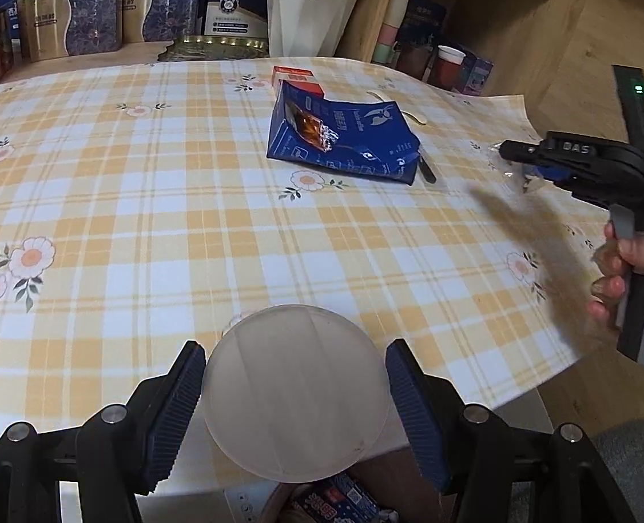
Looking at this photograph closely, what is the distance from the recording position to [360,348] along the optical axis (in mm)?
131

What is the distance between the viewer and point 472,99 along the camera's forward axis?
0.701 m

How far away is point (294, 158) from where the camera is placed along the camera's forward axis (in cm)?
31.5

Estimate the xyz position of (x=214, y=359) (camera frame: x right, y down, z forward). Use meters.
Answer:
(-0.039, 0.037, 0.123)

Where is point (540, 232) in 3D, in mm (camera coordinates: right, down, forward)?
(272, -34, 375)

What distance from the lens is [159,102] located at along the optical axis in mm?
357

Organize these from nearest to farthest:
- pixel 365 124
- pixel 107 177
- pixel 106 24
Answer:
pixel 107 177 → pixel 365 124 → pixel 106 24

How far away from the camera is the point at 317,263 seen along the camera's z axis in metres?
0.250

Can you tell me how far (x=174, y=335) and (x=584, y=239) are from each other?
527mm

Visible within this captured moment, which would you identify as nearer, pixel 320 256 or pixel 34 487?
pixel 34 487

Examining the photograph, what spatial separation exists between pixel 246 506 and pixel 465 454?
59.7cm

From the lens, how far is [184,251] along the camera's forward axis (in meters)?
0.227

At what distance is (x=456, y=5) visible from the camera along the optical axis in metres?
0.787

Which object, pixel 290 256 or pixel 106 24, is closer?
pixel 290 256

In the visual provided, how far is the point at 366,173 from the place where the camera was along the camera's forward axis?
326 mm

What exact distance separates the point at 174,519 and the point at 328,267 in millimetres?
546

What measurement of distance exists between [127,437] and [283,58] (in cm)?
61.8

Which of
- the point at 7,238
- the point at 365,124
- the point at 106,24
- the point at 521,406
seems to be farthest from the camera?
the point at 521,406

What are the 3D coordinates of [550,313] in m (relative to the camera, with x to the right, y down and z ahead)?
(0.219, 0.050, 0.282)

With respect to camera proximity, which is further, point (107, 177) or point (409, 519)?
point (409, 519)

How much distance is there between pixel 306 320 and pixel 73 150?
11.77 inches

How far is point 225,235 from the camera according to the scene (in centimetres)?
24.6

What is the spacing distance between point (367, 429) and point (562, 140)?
0.232 meters
